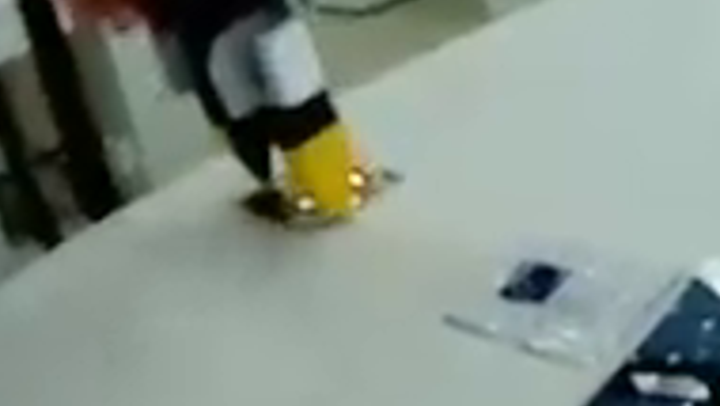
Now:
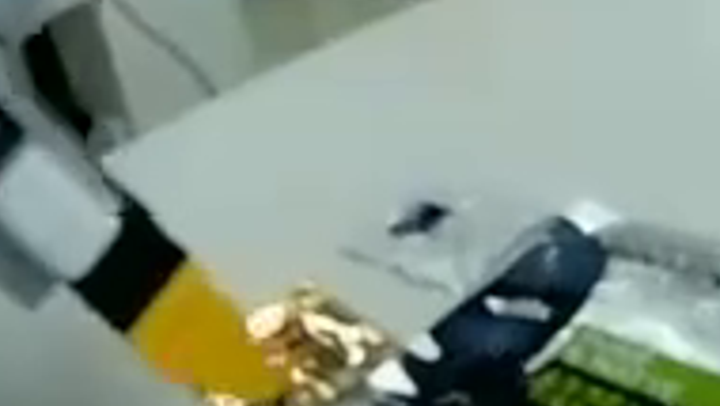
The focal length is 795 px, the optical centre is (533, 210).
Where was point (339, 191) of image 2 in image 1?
[429, 247]
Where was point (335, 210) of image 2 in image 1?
[427, 272]
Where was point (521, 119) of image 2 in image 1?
[616, 165]
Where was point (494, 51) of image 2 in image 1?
[568, 88]
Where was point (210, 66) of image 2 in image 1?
hidden
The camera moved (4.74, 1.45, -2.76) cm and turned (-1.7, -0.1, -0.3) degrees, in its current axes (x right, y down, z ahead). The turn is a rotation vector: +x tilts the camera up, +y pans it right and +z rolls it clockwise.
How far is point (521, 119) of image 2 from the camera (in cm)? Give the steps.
In image 1: (616, 165)
Lens distortion: small
With the camera's turn undone = (616, 165) rotated by (1.7, 0.1, 0.3) degrees = (618, 142)
Disparity in x = 618 − 521 = 97 px
Pixels from centre = 618 − 533 = 85 px
Depth = (focal length × move right − pixels from centre × move ahead) / disparity = (795 × 4.74 − 85 × (-2.76)) / 97 = (3768.3 − (-234.6)) / 97 = 4002.9 / 97 = 41.3 cm
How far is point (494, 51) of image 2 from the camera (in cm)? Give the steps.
In image 1: (568, 88)
Lens distortion: small
With the camera's turn undone = (568, 88) rotated by (1.7, 0.1, 0.3) degrees = (570, 64)
Disparity in x = 570 − 494 = 76 px
Pixels from centre = 570 − 533 = 37 px
Depth = (focal length × move right − pixels from centre × move ahead) / disparity = (795 × 4.74 − 37 × (-2.76)) / 76 = (3768.3 − (-102.12)) / 76 = 3870.42 / 76 = 50.9 cm
